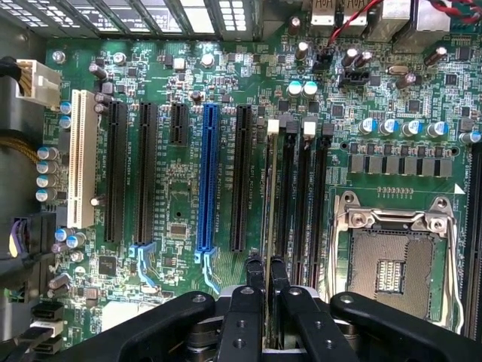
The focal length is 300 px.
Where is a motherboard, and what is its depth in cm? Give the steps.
Location: (208, 154)
Edge pixels: (42, 192), (470, 175)
Span in the image = √((470 - 42)² + (192 - 175)²) = 428 px
True span ≈ 26.9 cm
Distance = focal length × true span / span in the image = 300 × 26.9 / 428 = 18.9 cm
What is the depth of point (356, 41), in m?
0.181
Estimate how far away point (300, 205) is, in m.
0.183
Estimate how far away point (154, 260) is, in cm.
19.5
